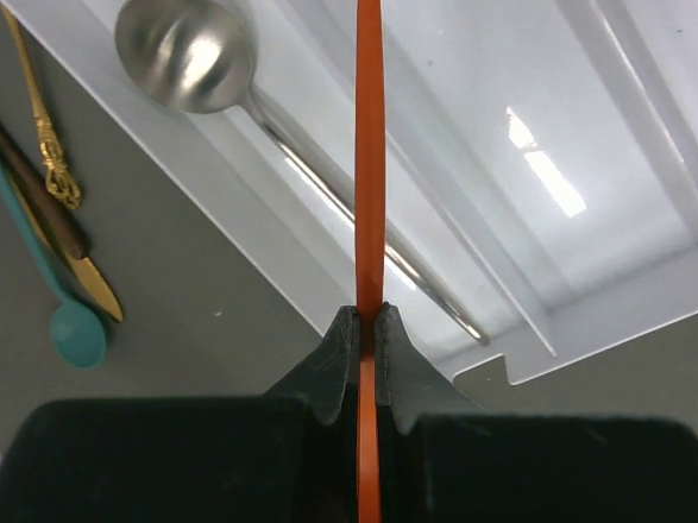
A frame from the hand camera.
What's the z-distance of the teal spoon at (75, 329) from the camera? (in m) approximately 0.30 m
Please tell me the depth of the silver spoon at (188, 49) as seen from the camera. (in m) approximately 0.18 m
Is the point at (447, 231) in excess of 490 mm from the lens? no
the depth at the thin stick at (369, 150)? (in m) approximately 0.12 m
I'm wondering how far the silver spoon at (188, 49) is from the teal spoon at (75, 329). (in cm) approximately 21 cm
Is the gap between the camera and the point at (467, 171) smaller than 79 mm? no
